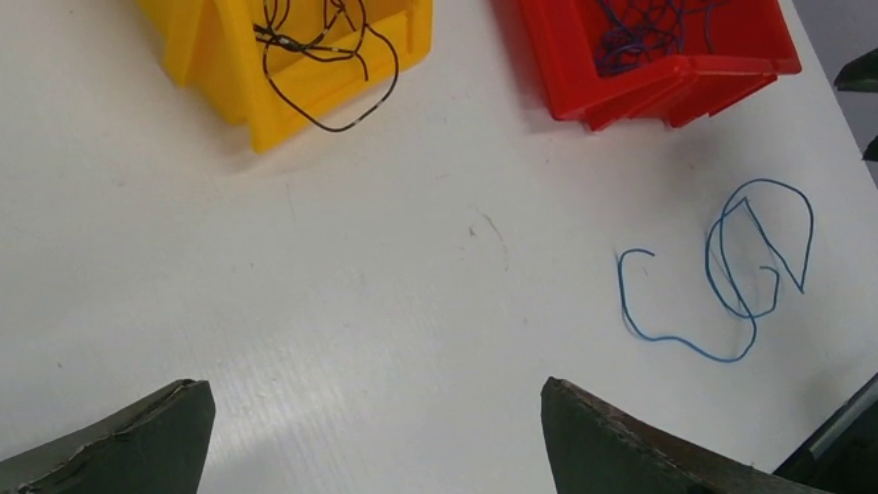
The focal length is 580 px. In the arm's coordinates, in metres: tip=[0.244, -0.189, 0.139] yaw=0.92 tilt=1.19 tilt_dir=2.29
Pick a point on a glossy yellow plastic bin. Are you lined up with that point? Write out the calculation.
Glossy yellow plastic bin: at (214, 52)
Where the gripper would land if lowered straight down: (261, 429)
Error right in the picture ~ -0.039 m
Error up in the picture ~ 0.149 m
Picture right, in the arm's axes = (cos(yaw), sin(yaw)) = (cos(0.92), sin(0.92)) = (0.606, 0.796)
Picture up, in the arm's axes = (-sin(yaw), cos(yaw)) = (-0.796, 0.606)
Move = error right * picture right + error up * picture up = -0.039 * (0.606, 0.796) + 0.149 * (-0.796, 0.606) = (-0.142, 0.059) m
Target = tip + move = (0.244, -0.189) + (-0.142, 0.059) = (0.102, -0.130) m
Distance to move = sqrt((-0.142)**2 + 0.059**2) = 0.154 m
Lined up (within 0.02 m)? 0.154 >= 0.02, so no
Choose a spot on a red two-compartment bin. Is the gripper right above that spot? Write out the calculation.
Red two-compartment bin: at (747, 62)
Where the gripper would land if lowered straight down: (261, 429)
Error right in the picture ~ 0.261 m
Error up in the picture ~ 0.222 m
Picture right, in the arm's axes = (cos(yaw), sin(yaw)) = (cos(0.92), sin(0.92)) = (0.606, 0.796)
Picture up, in the arm's axes = (-sin(yaw), cos(yaw)) = (-0.796, 0.606)
Move = error right * picture right + error up * picture up = 0.261 * (0.606, 0.796) + 0.222 * (-0.796, 0.606) = (-0.019, 0.342) m
Target = tip + move = (0.244, -0.189) + (-0.019, 0.342) = (0.225, 0.153) m
Distance to move = sqrt((-0.019)**2 + 0.342**2) = 0.343 m
Lined up (within 0.02 m)? 0.343 >= 0.02, so no
